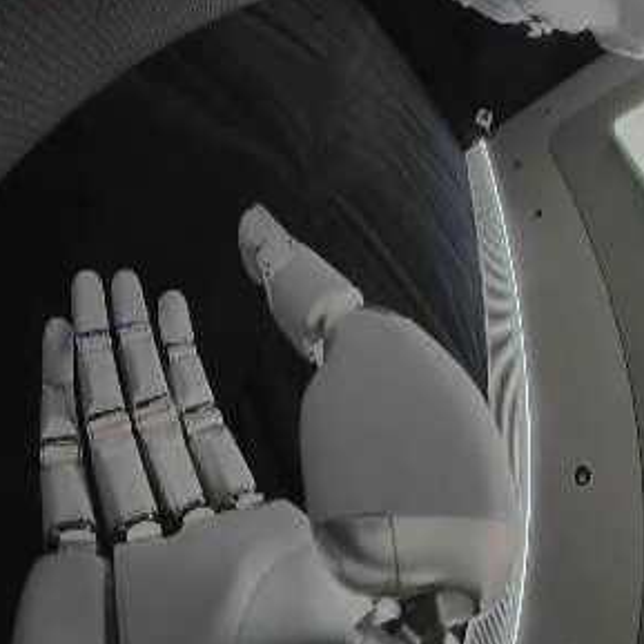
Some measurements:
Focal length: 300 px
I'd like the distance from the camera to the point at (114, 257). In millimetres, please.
Approx. 473 mm
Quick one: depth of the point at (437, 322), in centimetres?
Approx. 134.1 cm
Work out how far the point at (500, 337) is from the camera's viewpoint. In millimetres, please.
Approx. 1681 mm
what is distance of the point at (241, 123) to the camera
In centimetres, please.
Approx. 77.8 cm
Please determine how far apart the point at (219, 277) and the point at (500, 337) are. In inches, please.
Approx. 66.4 in
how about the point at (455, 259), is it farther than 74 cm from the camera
Yes
